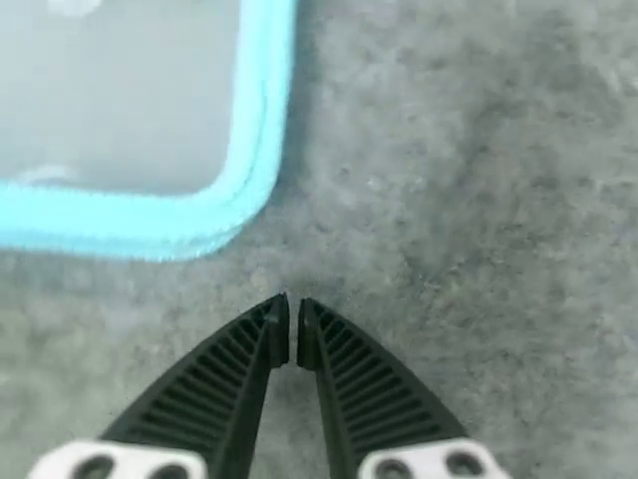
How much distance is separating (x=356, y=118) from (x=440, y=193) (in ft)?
0.113

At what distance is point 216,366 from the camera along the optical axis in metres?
0.100

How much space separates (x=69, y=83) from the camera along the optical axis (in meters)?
0.132

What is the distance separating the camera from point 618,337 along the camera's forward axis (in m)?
0.139

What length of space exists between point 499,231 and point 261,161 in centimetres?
7.5

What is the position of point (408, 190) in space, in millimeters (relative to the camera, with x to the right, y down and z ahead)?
(24, -15, 137)

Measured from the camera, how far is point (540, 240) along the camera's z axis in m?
0.139

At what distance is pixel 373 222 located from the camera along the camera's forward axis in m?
0.136

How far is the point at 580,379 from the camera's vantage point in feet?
0.449

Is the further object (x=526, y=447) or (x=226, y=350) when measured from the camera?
(x=526, y=447)

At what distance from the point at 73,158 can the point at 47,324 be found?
0.048m

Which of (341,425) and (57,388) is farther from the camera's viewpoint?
(57,388)

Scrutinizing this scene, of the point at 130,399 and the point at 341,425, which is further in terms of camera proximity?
the point at 130,399

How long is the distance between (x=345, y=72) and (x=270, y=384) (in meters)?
0.096

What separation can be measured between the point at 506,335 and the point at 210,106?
113mm

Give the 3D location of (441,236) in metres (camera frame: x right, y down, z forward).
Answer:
(0.034, -0.001, 0.137)

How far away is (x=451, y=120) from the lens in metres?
0.140

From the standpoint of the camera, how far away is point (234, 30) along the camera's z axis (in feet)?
0.449

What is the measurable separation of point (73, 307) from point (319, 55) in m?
0.103

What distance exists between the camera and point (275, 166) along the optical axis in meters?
0.131

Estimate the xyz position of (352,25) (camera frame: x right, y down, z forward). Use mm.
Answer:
(7, -66, 140)
